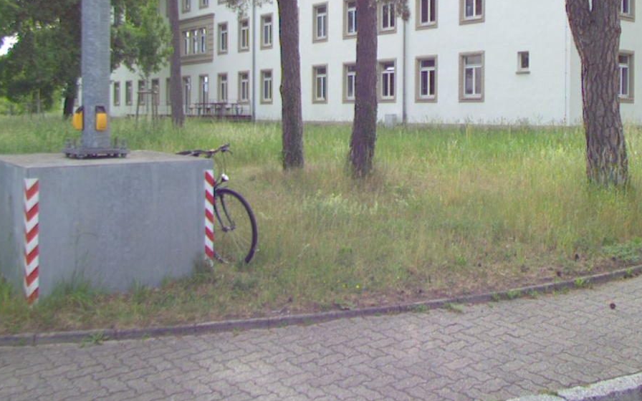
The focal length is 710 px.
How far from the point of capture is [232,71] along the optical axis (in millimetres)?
49532

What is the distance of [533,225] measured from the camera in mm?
7343

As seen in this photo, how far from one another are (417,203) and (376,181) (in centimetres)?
245

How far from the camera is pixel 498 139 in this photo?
21.4m

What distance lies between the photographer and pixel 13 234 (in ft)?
17.2

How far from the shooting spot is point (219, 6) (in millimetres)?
50539

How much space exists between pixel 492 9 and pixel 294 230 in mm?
26169

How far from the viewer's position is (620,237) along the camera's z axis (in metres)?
7.32

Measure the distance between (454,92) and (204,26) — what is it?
83.6 feet

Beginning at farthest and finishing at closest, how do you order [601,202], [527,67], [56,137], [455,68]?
[455,68], [527,67], [56,137], [601,202]

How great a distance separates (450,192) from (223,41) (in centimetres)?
4337

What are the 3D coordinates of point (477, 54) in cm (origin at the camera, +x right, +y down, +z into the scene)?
(765, -681, 3387)

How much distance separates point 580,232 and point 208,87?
155ft

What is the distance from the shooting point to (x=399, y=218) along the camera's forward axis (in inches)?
314

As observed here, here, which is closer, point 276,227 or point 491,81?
point 276,227

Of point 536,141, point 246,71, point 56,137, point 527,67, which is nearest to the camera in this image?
point 56,137

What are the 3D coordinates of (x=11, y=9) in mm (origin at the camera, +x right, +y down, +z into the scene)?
(-4321, -2575, 9935)

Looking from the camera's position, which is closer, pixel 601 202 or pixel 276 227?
pixel 276 227

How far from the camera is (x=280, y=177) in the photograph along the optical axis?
41.4ft

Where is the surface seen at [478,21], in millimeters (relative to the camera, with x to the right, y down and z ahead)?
(7175, -7847, 31447)

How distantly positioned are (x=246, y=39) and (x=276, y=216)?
42.6 m

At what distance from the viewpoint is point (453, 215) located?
8401mm

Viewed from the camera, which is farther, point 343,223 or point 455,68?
point 455,68
